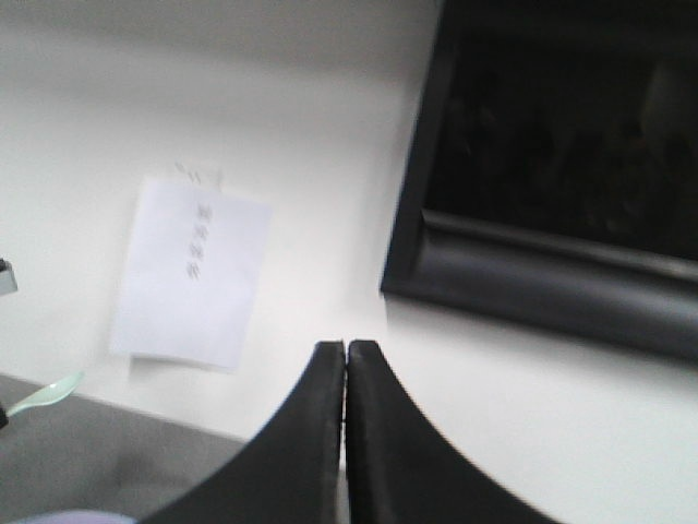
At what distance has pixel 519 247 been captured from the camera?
2.482 feet

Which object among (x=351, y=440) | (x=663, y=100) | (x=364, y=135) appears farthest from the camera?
(x=364, y=135)

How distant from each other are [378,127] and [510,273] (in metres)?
0.287

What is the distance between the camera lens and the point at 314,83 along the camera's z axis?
32.11 inches

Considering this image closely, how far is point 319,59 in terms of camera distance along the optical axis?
81.0 cm

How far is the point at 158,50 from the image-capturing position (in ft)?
2.779

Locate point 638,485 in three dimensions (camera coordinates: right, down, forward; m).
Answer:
(0.416, 0.357, 0.797)

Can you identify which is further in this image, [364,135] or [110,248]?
[110,248]

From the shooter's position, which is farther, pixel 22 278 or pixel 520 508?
pixel 22 278

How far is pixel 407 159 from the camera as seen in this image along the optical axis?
733 mm

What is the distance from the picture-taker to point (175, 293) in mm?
860

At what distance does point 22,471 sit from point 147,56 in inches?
24.43

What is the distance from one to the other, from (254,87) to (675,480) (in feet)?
2.790

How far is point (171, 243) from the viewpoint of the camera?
0.844m

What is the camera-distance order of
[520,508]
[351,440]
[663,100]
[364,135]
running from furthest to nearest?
[364,135] > [663,100] > [351,440] > [520,508]

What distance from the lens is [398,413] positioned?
8.5 cm

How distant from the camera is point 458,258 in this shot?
30.20 inches

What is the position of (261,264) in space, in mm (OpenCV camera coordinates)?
(-147, 37, 858)

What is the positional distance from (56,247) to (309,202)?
0.444 m

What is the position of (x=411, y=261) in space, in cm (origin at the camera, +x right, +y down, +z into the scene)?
(8.3, 2.8, 77.1)

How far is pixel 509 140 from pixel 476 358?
12.91 inches

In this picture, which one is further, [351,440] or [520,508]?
[351,440]

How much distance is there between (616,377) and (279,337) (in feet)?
1.664
